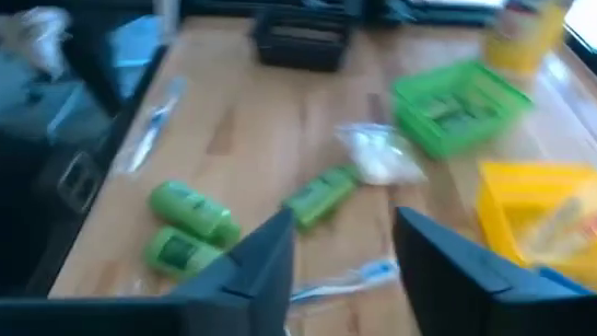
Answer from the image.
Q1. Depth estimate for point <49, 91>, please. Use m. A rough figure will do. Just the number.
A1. 1.70

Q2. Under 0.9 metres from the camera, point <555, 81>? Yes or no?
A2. yes

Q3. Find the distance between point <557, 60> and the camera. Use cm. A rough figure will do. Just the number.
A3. 60

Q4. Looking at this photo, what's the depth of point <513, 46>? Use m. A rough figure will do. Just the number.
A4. 0.51

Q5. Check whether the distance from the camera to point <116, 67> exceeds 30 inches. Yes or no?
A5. yes

